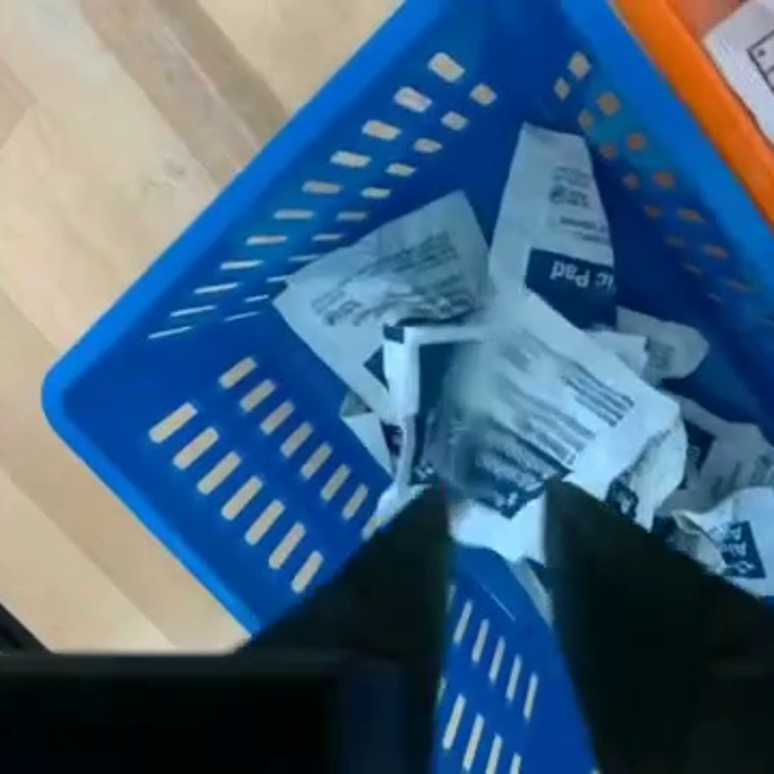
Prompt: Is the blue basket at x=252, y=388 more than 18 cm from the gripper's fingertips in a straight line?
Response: No

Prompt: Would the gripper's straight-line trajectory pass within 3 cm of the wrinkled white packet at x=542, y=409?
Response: Yes

